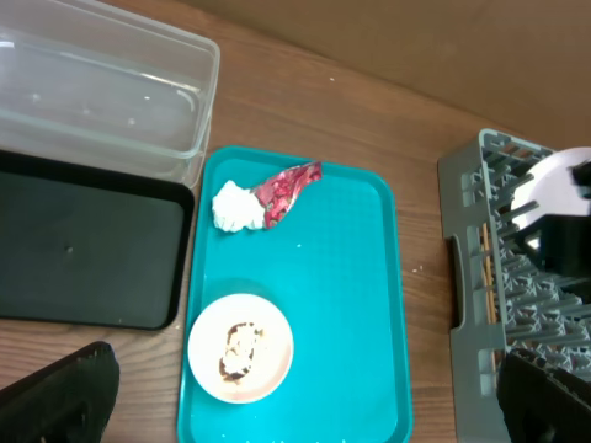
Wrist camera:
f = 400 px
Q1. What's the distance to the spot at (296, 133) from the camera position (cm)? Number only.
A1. 65.1

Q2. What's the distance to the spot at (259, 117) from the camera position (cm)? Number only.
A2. 64.0

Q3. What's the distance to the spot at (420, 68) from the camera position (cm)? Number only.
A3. 72.5

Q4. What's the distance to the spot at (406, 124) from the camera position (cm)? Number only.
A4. 74.1

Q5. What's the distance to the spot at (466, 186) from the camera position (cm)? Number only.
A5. 64.9

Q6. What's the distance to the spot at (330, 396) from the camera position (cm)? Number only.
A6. 51.7

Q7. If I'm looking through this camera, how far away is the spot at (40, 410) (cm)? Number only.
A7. 7.0

